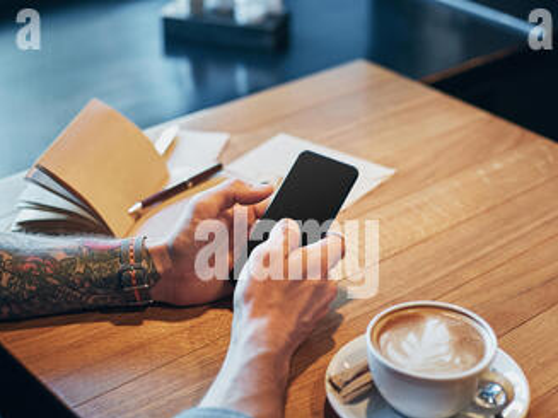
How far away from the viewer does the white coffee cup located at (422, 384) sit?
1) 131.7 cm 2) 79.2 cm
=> 2)
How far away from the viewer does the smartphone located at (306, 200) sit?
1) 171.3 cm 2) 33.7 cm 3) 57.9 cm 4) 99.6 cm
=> 4)
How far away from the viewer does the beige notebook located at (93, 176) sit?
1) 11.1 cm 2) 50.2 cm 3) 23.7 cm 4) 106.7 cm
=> 4)
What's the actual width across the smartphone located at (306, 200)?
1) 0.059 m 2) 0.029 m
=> 1)
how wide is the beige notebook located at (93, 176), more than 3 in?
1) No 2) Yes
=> 2)
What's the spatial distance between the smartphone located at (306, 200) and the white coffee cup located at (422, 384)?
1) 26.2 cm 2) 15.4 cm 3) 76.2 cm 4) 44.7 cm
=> 1)
